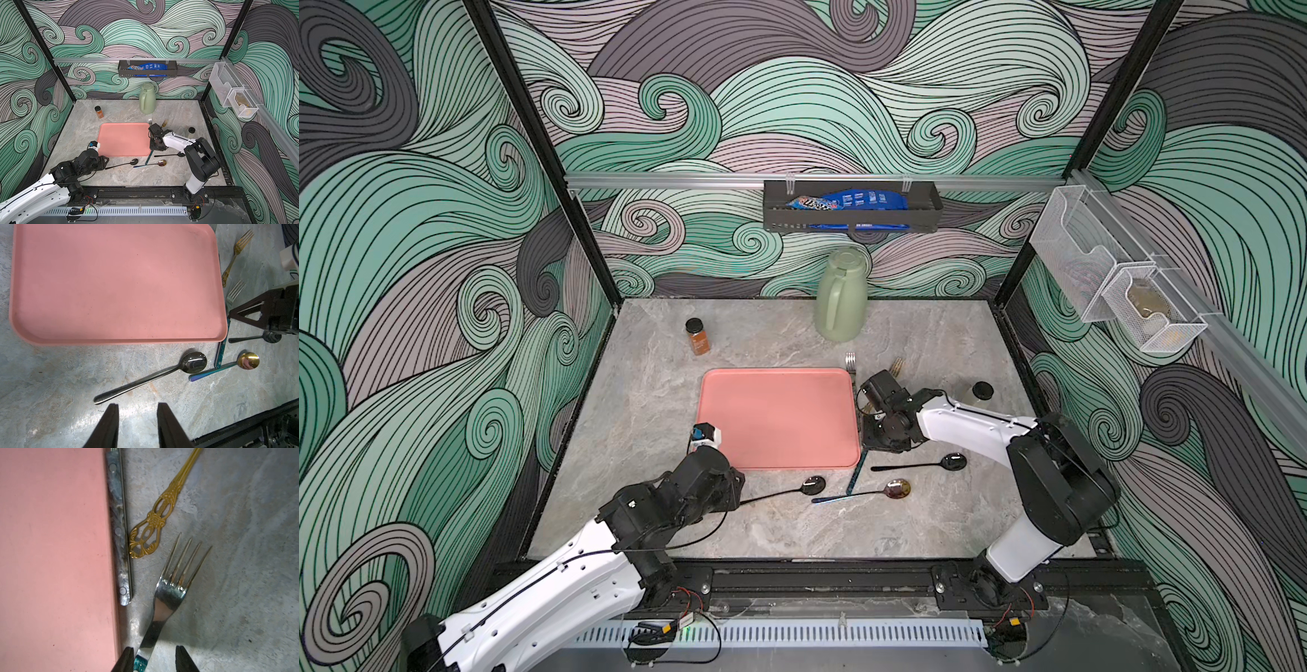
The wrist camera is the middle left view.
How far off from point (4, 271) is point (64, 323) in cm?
8.7

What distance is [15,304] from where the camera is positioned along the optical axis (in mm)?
138

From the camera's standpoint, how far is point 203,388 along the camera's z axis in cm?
26.5

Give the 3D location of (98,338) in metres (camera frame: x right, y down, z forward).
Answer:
(-0.076, 0.004, 0.177)

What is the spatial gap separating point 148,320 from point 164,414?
15.6 centimetres

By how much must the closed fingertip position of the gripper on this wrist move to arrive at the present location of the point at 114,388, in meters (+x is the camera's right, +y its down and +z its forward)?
(-0.044, 0.023, 0.087)

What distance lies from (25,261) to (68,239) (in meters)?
0.064

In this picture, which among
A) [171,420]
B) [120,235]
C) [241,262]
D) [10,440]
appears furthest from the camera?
[241,262]

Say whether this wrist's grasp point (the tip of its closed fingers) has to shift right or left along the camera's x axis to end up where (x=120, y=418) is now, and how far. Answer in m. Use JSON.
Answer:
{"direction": "left", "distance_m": 0.034}

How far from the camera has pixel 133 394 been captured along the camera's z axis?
194 millimetres

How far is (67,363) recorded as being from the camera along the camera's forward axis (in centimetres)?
15.7

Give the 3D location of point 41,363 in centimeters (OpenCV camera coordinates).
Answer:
(-13.5, 3.3, 14.4)

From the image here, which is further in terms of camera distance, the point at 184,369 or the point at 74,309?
the point at 184,369

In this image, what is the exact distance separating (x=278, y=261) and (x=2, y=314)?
769 millimetres

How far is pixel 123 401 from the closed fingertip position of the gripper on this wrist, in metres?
0.105

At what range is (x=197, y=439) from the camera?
23.9 centimetres

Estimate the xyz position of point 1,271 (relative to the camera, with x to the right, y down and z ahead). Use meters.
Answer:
(-0.179, -0.073, 0.136)

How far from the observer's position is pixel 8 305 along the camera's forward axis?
136 millimetres

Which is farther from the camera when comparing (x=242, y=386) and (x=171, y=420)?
(x=242, y=386)

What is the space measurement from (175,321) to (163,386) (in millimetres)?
114

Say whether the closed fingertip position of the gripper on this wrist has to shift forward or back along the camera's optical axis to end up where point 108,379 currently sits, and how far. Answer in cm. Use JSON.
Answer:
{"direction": "forward", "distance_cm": 8.5}

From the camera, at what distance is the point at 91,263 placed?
0.608 feet

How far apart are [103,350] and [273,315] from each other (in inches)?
11.41

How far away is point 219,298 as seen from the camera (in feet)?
1.031

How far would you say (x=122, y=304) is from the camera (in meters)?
0.200

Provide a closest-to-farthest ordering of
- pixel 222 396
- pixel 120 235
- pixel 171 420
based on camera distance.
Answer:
pixel 171 420 < pixel 120 235 < pixel 222 396

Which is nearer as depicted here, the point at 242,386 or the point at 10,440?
the point at 10,440
